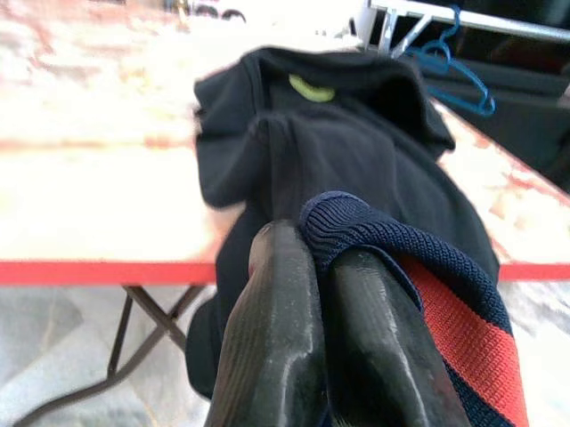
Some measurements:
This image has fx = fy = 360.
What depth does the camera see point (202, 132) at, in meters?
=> About 0.311 m from the camera.
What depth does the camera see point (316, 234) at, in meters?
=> About 0.075 m from the camera.
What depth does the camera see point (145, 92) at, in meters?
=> About 0.374 m from the camera.
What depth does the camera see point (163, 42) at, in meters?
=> About 0.552 m from the camera.
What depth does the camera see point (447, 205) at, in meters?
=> About 0.267 m from the camera.
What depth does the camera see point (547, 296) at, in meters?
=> About 1.322 m from the camera.
